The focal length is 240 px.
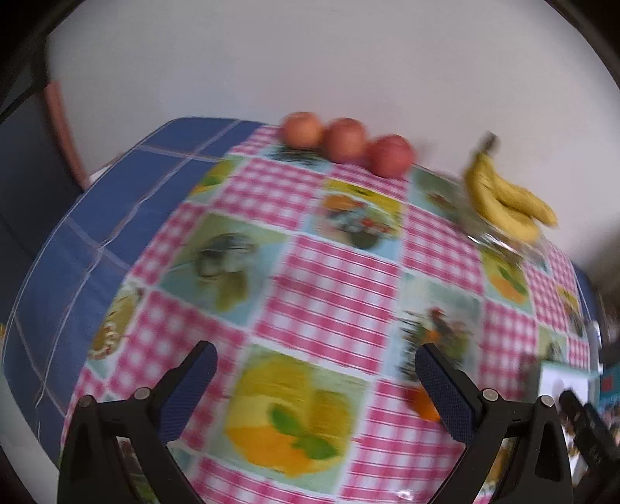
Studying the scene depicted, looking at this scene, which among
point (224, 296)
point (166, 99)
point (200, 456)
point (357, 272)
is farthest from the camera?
point (166, 99)

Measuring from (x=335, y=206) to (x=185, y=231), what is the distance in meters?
0.186

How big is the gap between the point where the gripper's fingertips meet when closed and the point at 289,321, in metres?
0.085

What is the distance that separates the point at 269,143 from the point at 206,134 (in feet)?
0.467

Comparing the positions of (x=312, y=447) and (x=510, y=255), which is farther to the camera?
(x=510, y=255)

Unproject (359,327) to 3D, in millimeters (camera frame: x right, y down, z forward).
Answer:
(43, 52, 217)

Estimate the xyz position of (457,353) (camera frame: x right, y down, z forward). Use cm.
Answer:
(15.2, 8.6, 20.8)

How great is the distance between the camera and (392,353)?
206mm

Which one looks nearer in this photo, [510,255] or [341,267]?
[341,267]

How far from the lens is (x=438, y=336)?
216 millimetres

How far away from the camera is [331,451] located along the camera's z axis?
0.156 m

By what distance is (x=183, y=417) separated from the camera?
0.066m

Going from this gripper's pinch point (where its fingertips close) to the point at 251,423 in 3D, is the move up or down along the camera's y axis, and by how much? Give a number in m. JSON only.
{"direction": "down", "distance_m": 0.090}

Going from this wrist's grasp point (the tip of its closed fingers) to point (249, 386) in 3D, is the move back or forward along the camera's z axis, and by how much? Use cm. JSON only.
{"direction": "forward", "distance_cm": 4.8}

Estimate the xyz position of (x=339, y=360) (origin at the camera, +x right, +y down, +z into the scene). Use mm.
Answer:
(23, 78, 199)

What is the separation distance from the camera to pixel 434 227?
0.962 feet

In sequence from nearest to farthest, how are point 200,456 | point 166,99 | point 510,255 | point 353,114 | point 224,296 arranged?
point 200,456 < point 224,296 < point 510,255 < point 353,114 < point 166,99

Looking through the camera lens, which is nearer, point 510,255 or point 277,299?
point 277,299

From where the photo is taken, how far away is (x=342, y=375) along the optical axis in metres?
0.192

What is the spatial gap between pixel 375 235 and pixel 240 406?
0.227 m

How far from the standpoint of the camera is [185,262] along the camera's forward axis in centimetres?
23.2

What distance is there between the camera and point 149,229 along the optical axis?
0.250 m

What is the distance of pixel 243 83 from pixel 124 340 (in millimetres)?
479

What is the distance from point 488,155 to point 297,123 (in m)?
0.288

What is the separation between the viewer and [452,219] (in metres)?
0.314

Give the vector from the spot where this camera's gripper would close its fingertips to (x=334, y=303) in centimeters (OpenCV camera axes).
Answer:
(2.0, -0.4, 9.6)

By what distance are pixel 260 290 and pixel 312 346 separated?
73 millimetres
